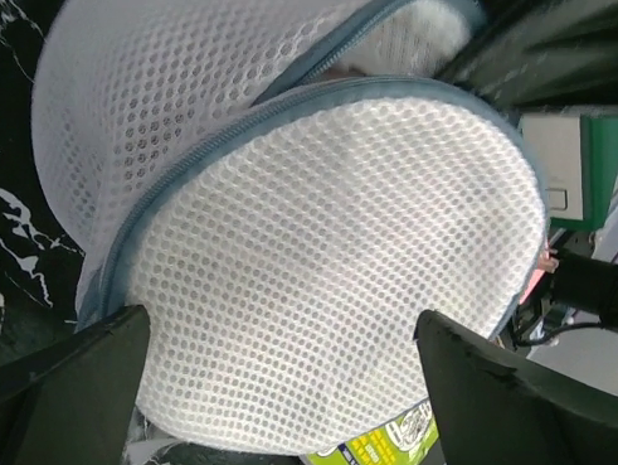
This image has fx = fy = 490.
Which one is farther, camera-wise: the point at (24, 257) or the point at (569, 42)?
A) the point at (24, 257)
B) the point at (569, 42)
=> A)
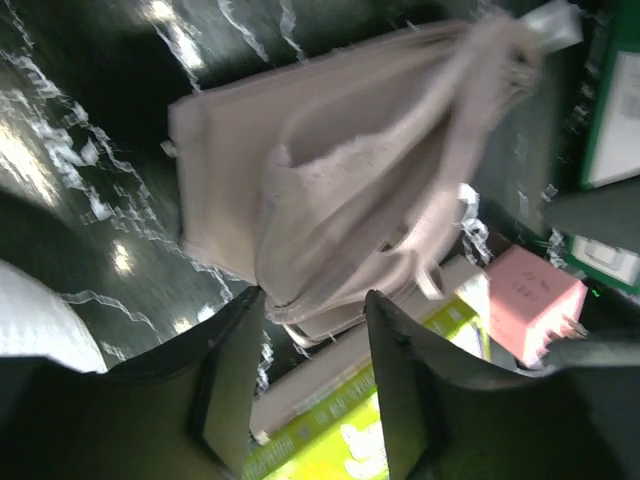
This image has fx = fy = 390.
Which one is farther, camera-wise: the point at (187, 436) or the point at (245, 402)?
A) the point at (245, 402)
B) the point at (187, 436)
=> A)
